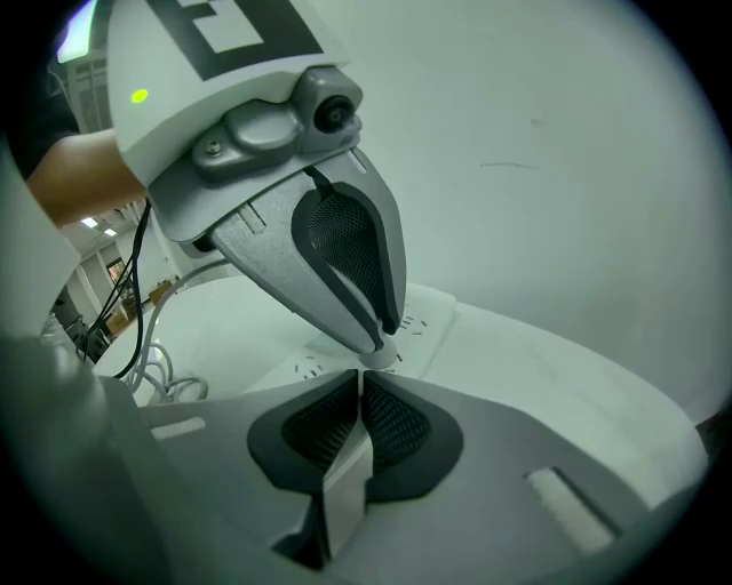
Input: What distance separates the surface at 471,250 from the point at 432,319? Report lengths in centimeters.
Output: 10.5
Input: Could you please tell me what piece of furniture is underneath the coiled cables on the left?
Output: A white table.
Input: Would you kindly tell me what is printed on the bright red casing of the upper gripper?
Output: The casing is white, not red; it has a black square-patterned marker.
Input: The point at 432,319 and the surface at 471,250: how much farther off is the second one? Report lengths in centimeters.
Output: 3.7
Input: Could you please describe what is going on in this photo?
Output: Two grey gripper devices with dark mesh-like inner pads are held over a white table against a pale wall. A person's arm is visible at the left, and cables lie on the table. Part of a larger room can be seen in the background.
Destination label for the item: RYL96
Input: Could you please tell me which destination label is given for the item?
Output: The destination label given for the item is RYL96.
